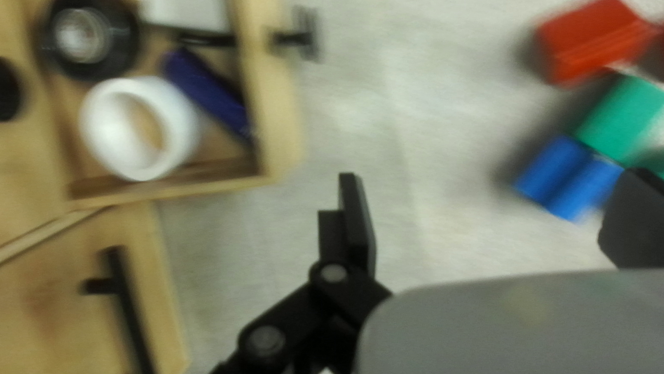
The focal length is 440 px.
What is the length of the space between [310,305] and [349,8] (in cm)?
22.2

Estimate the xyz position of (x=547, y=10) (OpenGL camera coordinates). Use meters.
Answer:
(0.123, 0.101, -0.255)

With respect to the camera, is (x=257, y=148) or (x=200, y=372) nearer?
(x=257, y=148)

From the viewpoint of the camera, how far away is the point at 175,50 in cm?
26.5

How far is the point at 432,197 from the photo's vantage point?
0.304 metres

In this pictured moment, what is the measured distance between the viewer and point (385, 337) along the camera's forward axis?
0.074m

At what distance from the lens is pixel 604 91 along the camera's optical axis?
261 millimetres

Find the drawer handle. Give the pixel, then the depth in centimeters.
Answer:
[307,35], 23.7 centimeters

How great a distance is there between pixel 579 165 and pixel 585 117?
3.9 cm

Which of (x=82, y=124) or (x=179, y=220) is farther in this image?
(x=179, y=220)

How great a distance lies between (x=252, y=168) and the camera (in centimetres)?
27.4

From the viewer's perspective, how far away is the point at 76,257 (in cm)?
26.0

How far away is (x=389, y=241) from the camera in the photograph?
0.320 m

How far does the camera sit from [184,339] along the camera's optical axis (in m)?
0.376

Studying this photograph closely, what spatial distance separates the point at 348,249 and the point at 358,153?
19.8 centimetres

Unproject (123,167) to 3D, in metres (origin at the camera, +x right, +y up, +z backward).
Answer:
(-0.129, 0.012, -0.272)

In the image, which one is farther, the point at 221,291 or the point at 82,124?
the point at 221,291
